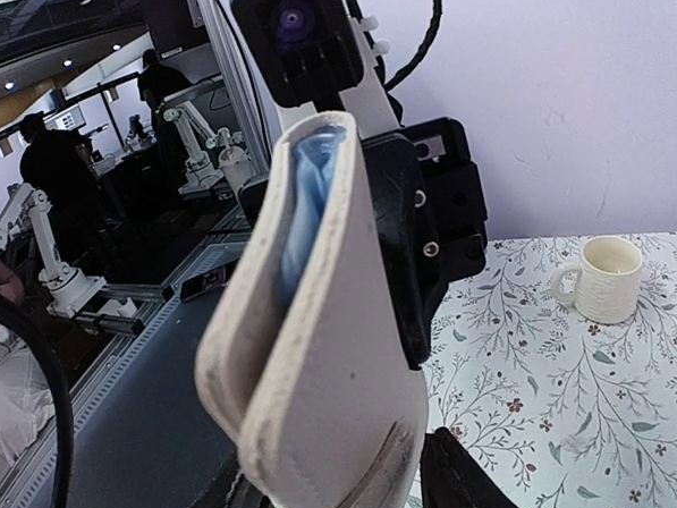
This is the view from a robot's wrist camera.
Operator: Can you tell me whether the spot at [89, 212] or the spot at [422, 18] is closer to the camera? Reply in plain English.
Robot: The spot at [422, 18] is closer to the camera.
Operator: Let me know the depth of the spot at [99, 192]. (Unit: meters) No need to be exact. Reply in plain English.
Robot: The spot at [99, 192] sits about 2.80 m away.
Operator: Range to the spot at [500, 133] (meters)? No need to be exact. Reply in plain English.
Robot: Approximately 0.62 m.
Operator: Check if the spot at [580, 327] is closer to camera than the spot at [314, 58].
Robot: No.
Operator: I want to know how far the spot at [550, 293] is from the camera. (Unit: meters) No need to be exact. Reply in plain English.
Robot: Around 0.48 m.
Operator: From the spot at [314, 58], how far is the spot at [500, 133] (meters)? No need to be exact. Reply in plain English.
Robot: 0.60 m or so.
Operator: Measure the spot at [550, 293] to the spot at [89, 212], straight line. (Unit: meters) No need to be exact. Reply in plain English.
Robot: I'd say 3.20 m.
